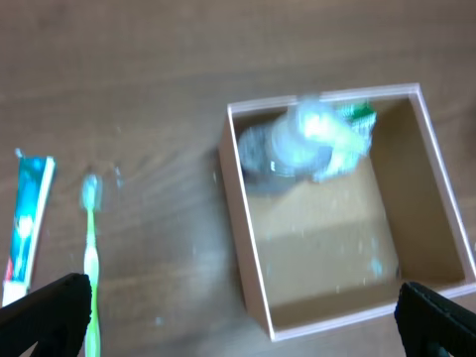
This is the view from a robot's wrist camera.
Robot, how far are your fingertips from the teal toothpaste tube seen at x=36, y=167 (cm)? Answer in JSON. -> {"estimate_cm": 32.0}
